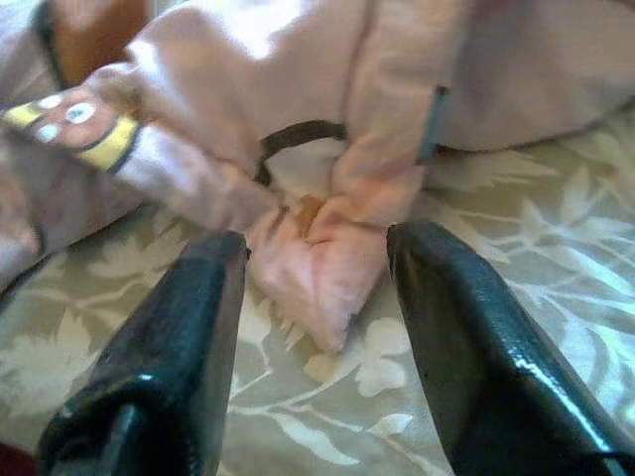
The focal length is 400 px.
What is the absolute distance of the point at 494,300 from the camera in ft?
0.20

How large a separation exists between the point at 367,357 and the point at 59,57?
24.1cm

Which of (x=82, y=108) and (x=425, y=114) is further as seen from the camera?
(x=82, y=108)

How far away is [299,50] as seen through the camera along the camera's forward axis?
0.596ft

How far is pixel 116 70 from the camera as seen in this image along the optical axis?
21.7 centimetres

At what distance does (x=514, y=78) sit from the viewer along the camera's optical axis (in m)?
0.20

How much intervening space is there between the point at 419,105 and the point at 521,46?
7.0 cm

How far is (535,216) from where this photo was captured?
21.3 centimetres

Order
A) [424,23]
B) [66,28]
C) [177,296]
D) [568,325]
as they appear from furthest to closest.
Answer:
[66,28]
[568,325]
[424,23]
[177,296]

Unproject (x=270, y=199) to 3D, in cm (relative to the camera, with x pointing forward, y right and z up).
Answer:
(22.4, -2.4, 2.0)

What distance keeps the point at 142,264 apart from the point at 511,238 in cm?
22.5

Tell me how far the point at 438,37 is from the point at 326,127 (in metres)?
0.06

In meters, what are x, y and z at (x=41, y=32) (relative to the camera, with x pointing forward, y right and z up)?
(0.226, -0.153, 0.115)

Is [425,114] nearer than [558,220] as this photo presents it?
Yes

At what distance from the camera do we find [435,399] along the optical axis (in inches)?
3.07

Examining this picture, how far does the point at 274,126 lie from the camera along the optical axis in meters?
0.20

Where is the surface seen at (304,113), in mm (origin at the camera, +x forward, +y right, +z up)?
(196, -4, 59)

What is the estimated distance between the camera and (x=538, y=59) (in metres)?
0.20

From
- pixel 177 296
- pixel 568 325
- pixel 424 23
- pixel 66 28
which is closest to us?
pixel 177 296

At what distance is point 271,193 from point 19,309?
193mm

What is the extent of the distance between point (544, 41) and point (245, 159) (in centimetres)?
16.0

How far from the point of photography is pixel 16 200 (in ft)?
0.84

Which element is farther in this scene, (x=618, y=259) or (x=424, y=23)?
(x=618, y=259)
